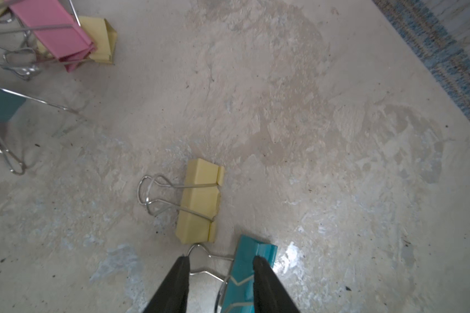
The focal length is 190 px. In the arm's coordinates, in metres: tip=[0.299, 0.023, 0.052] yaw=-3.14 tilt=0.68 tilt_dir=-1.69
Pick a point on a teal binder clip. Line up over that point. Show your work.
Teal binder clip: pixel (246, 274)
Where the gripper would land: (217, 251)
Offset right in the picture ≈ 0.019 m
Offset up in the picture ≈ -0.011 m
Picture right, in the arm's axes = (cos(yaw), sin(yaw)) = (cos(-3.14), sin(-3.14)) = (-1.000, -0.002)
Picture up, in the arm's axes = (-sin(yaw), cos(yaw)) = (0.002, -1.000)
Move = offset right * picture right + offset up * picture up = 0.019 * (-1.000, -0.002) + (-0.011) * (0.002, -1.000) = (-0.019, 0.011) m
Target = tip + move = (0.299, 0.023) + (-0.019, 0.011) = (0.280, 0.034) m
Distance to move = sqrt((-0.019)^2 + 0.011^2) = 0.022 m
Lined up already (within 0.02 m)? 0.022 >= 0.02, so no
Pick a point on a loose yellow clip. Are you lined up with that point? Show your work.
Loose yellow clip: pixel (200, 206)
Where the gripper would land: (217, 251)
Offset right in the picture ≈ -0.012 m
Offset up in the picture ≈ 0.029 m
Picture right, in the arm's axes = (cos(yaw), sin(yaw)) = (cos(-3.14), sin(-3.14)) = (-1.000, -0.002)
Picture up, in the arm's axes = (-sin(yaw), cos(yaw)) = (0.002, -1.000)
Move = offset right * picture right + offset up * picture up = -0.012 * (-1.000, -0.002) + 0.029 * (0.002, -1.000) = (0.012, -0.029) m
Target = tip + move = (0.299, 0.023) + (0.012, -0.029) = (0.311, -0.006) m
Distance to move = sqrt(0.012^2 + (-0.029)^2) = 0.031 m
Lined up (within 0.02 m)? 0.031 >= 0.02, so no
